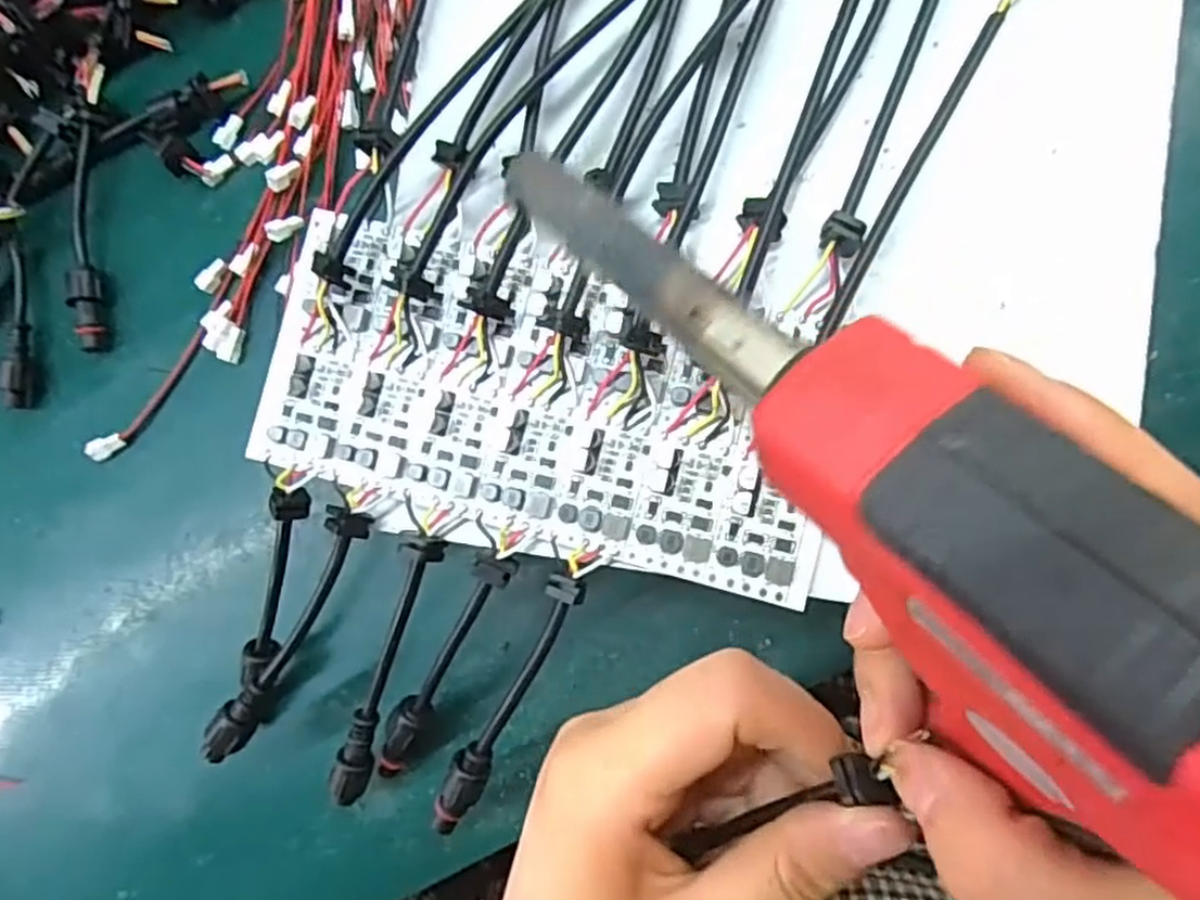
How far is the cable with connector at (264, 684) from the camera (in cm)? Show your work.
Endpoints: (353, 511), (216, 763)
Actual size ≈ 8.8 cm
Apparent size = √((353 - 216)² + (763 - 511)²) = 287 px
Focal length ≈ 780 px
Distance from the camera = focal length × actual size / apparent size = 780 × 8.8 / 287 = 23.9 cm
